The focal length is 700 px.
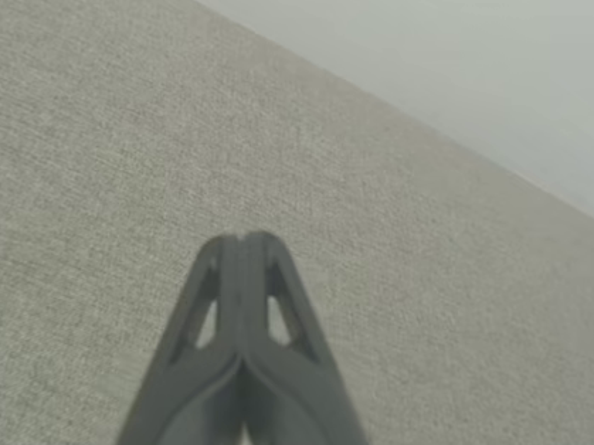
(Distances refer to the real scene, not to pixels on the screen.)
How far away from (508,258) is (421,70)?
0.320m

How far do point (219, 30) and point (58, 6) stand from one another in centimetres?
10.5

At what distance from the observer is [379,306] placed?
11.70 inches

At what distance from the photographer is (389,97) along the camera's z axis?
2.236ft

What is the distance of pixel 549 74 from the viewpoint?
66.9cm

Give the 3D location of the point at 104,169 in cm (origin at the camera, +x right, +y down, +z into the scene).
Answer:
(-7.5, -2.1, 26.7)

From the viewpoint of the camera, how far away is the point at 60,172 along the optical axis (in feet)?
0.833

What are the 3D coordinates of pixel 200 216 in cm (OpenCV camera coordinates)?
(-3.9, -0.3, 27.8)

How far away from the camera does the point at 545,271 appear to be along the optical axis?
16.05 inches

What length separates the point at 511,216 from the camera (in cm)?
43.8

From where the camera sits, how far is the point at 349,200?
344 mm

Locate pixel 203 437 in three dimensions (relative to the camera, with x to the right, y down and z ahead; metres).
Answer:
(-0.010, 0.022, 0.071)

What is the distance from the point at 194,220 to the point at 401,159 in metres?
0.175

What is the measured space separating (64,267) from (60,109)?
0.082 meters

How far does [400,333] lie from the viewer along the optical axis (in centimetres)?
29.4

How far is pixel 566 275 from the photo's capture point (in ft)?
1.379

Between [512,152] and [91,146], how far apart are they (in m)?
0.546
